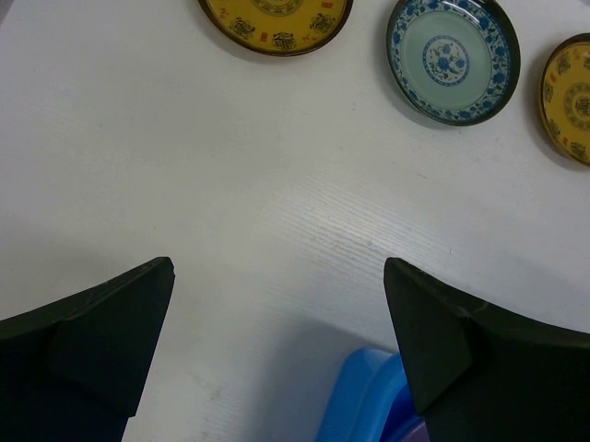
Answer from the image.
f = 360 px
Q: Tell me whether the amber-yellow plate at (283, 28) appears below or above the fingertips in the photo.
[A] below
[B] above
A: B
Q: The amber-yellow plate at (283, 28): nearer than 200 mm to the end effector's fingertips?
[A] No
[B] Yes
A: A
